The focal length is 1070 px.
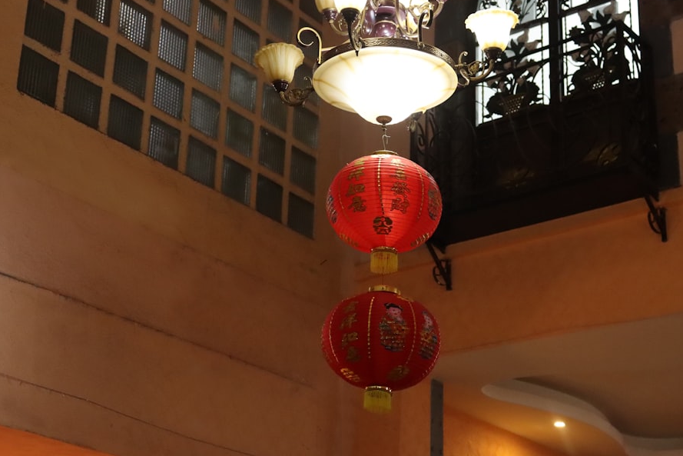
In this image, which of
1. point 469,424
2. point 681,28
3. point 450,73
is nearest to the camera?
point 450,73

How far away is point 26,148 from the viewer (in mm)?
5792

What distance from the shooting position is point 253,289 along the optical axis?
699cm

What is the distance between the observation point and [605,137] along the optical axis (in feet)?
22.2

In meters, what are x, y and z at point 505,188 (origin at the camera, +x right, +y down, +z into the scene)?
(1.04, -0.25, 6.78)

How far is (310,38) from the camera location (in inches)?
306

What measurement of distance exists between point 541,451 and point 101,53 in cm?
474

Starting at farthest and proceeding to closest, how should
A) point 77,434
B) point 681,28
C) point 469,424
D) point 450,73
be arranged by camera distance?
point 469,424 → point 681,28 → point 77,434 → point 450,73

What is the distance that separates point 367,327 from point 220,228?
82.8 inches

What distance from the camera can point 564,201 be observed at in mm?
6518

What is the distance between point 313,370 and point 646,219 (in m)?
2.42

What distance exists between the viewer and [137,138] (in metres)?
6.51

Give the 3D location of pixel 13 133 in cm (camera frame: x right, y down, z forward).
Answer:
(-176, -51, 574)

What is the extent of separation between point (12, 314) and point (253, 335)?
5.95 feet

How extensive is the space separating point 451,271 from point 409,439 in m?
1.15

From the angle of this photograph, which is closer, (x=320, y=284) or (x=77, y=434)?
(x=77, y=434)

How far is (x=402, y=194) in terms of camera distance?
16.5ft

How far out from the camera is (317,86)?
4828 mm

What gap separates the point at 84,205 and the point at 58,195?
0.60ft

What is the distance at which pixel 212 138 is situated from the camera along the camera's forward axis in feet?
23.1

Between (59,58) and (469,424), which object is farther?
(469,424)

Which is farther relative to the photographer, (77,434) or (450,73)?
(77,434)

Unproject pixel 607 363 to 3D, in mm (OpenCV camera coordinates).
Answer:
(1753, 892, 7052)
